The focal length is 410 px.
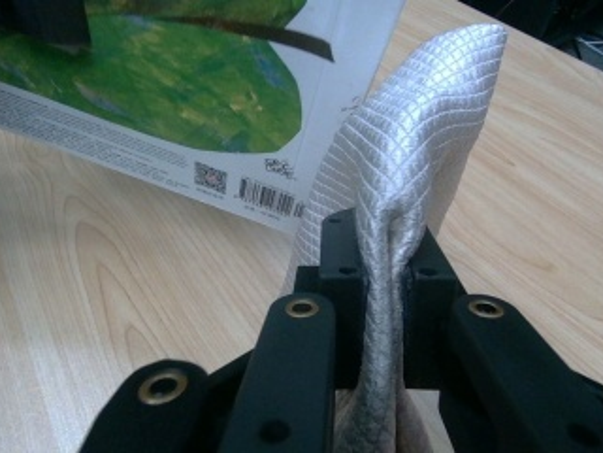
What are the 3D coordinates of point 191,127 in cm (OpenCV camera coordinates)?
(-5.1, -4.6, 19.4)

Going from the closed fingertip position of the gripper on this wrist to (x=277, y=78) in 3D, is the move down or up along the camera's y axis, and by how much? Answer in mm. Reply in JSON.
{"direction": "up", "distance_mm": 68}

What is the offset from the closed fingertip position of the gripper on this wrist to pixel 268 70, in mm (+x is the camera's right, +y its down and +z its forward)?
(-30, -71, 60)

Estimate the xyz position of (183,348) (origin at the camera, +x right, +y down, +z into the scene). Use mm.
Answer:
(-61, 64, 219)

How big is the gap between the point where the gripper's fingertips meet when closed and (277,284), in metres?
0.137

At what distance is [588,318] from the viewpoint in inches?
8.73

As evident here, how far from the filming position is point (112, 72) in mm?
184

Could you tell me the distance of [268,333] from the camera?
6.6 cm

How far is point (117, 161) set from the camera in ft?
0.701

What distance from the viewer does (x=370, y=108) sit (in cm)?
9.7

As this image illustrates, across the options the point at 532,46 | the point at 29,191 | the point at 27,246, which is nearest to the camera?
the point at 27,246

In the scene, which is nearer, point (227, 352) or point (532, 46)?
point (227, 352)

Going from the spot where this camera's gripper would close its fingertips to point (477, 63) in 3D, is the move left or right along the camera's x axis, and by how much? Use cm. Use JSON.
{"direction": "right", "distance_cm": 2.5}

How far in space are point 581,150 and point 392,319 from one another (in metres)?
0.321

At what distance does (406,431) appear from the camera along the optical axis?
0.081 meters

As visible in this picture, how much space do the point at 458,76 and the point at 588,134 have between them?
31.2 centimetres

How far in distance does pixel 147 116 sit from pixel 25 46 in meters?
0.056

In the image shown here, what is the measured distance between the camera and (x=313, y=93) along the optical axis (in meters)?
0.174

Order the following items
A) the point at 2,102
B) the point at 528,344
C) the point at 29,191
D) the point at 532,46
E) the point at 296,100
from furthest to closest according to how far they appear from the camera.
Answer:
the point at 532,46
the point at 29,191
the point at 2,102
the point at 296,100
the point at 528,344

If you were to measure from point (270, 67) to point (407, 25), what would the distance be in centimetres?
34.3

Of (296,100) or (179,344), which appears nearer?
(296,100)

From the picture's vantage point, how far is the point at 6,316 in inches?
9.21

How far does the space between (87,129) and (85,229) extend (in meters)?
0.089

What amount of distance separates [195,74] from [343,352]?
14.3 centimetres

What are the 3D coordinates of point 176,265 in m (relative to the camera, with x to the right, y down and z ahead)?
(-0.075, 0.023, 0.253)

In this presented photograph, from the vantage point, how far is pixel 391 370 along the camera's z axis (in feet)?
0.254
